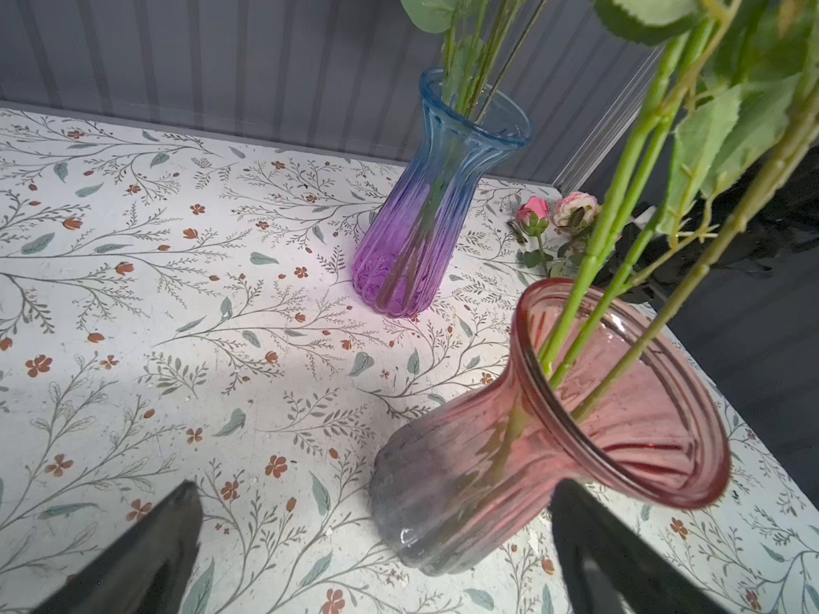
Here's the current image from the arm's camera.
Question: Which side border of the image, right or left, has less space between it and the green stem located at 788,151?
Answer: right

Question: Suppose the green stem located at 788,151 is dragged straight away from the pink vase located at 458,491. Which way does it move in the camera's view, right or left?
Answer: right

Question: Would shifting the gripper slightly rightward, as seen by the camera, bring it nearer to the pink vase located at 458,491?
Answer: yes

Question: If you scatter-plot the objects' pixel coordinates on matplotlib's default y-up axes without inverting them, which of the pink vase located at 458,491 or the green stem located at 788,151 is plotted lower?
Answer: the green stem

